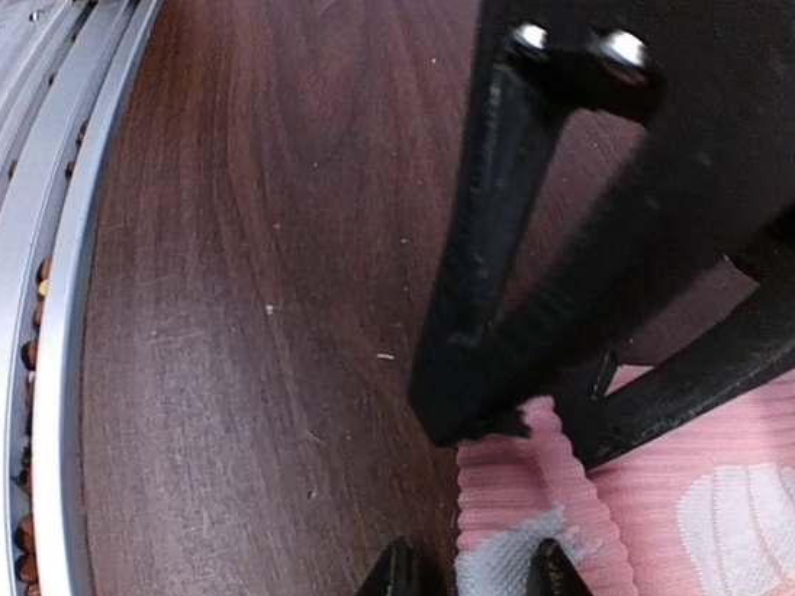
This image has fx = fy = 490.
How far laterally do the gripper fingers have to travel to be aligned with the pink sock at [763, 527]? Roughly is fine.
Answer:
Around 8 cm to the right.
